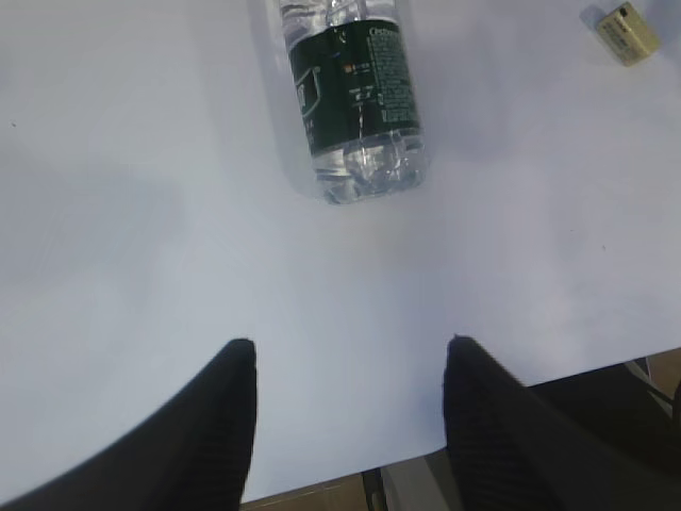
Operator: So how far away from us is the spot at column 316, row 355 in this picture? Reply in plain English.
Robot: Seen from the camera, the spot at column 316, row 355 lies at a depth of 31.4 centimetres.
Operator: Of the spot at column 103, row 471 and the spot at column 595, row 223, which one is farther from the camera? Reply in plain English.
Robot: Measured from the camera, the farther of the spot at column 595, row 223 and the spot at column 103, row 471 is the spot at column 595, row 223.
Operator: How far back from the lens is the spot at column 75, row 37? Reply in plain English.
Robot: The distance from the camera to the spot at column 75, row 37 is 30.2 centimetres.
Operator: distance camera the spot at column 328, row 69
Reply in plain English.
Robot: Along the camera's viewing axis, the spot at column 328, row 69 is 25.4 centimetres out.
